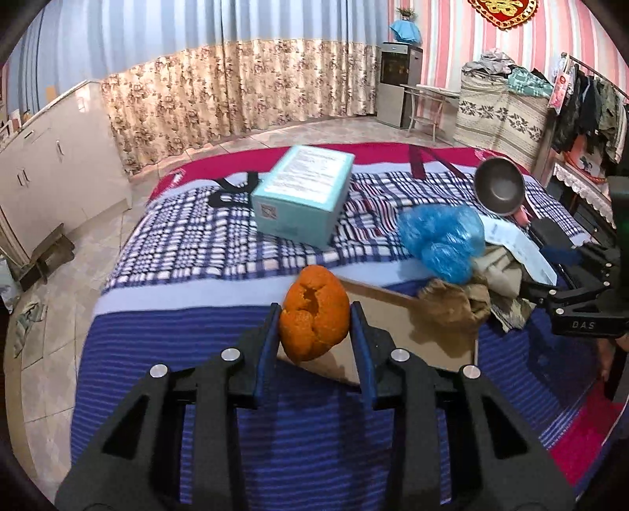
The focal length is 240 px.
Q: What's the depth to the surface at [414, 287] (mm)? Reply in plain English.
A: That's 184 mm.
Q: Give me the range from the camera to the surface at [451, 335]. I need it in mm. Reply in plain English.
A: Roughly 152 mm from the viewpoint.
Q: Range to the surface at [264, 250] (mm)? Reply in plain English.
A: That's 206 mm.
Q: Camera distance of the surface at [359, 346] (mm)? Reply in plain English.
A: Looks like 85 mm.
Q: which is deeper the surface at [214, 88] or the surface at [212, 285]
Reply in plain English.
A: The surface at [214, 88], by depth.
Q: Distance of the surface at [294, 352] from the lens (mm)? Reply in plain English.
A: Around 100 mm.
